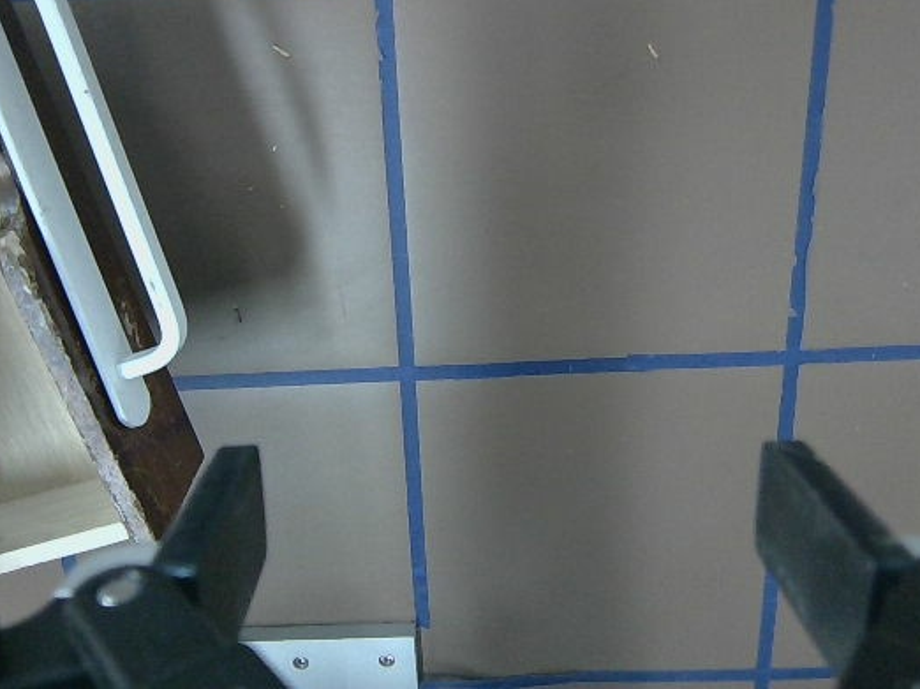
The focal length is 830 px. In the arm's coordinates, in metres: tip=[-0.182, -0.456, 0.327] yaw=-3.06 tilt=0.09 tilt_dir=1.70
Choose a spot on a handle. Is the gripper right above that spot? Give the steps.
Handle: at (66, 178)
Going straight down, the gripper lands at: (479, 166)
Error right in the image ≈ -0.162 m
Error up in the image ≈ 0.025 m
Image right, in the arm's axes = (cos(yaw), sin(yaw)) = (cos(-3.06), sin(-3.06)) = (-0.997, -0.082)
Image up, in the arm's axes = (-sin(yaw), cos(yaw)) = (0.082, -0.997)
Move = error right × image right + error up × image up = -0.162 × (-0.997, -0.082) + 0.025 × (0.082, -0.997) = (0.164, -0.012) m
Goal = tip + move = (-0.182, -0.456) + (0.164, -0.012) = (-0.018, -0.468) m
Distance to move = √(0.164² + (-0.012)²) = 0.164 m
Lined up (within 0.02 m)? 0.164 ≥ 0.02, so no
